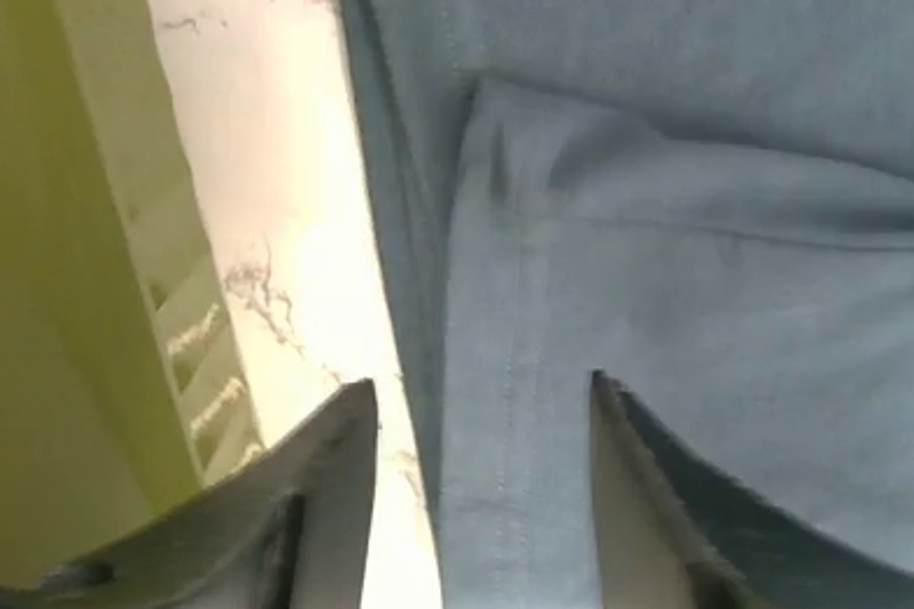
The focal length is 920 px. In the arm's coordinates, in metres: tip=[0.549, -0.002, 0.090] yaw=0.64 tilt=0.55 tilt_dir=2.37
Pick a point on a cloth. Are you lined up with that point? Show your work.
Cloth: at (789, 47)
Where the gripper would land: (510, 264)
Offset right in the image ≈ 0.060 m
Offset up in the image ≈ 0.050 m
Image right, in the arm's axes = (cos(yaw), sin(yaw)) = (cos(0.64), sin(0.64)) = (0.802, 0.597)
Image up, in the arm's axes = (-sin(yaw), cos(yaw)) = (-0.597, 0.802)
Move = offset right × image right + offset up × image up = 0.060 × (0.802, 0.597) + 0.050 × (-0.597, 0.802) = (0.018, 0.076) m
Goal = tip + move = (0.549, -0.002) + (0.018, 0.076) = (0.567, 0.074) m
Length of the move = √(0.018² + 0.076²) = 0.078 m
Lined up (within 0.02 m)? 0.078 ≥ 0.02, so no
